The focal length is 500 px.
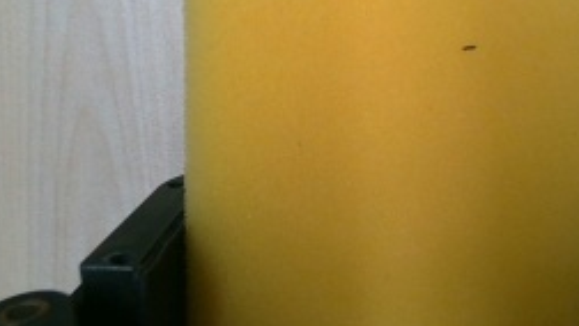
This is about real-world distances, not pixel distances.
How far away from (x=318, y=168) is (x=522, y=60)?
0.028 m

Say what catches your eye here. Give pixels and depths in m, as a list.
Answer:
- yellow sponge [412, 164]: 0.059 m

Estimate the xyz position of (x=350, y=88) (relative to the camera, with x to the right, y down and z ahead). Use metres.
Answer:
(0.007, -0.009, 0.060)

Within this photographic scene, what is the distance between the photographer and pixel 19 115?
176mm

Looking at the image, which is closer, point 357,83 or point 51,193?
point 357,83

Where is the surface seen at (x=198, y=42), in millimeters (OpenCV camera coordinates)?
(-12, -16, 68)

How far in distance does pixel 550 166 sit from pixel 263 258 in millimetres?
37

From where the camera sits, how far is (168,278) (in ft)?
0.234

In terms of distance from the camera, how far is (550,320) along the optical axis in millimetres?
59

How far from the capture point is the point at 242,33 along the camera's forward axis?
0.206ft

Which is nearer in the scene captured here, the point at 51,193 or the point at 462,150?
the point at 462,150

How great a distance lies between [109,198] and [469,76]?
142mm

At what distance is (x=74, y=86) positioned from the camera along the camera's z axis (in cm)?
17.3

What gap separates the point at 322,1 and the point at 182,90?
11.5cm

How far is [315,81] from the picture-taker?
2.38 inches

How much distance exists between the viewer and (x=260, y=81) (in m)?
0.062

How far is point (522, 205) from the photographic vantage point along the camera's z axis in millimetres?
58

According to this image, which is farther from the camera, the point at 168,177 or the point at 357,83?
the point at 168,177
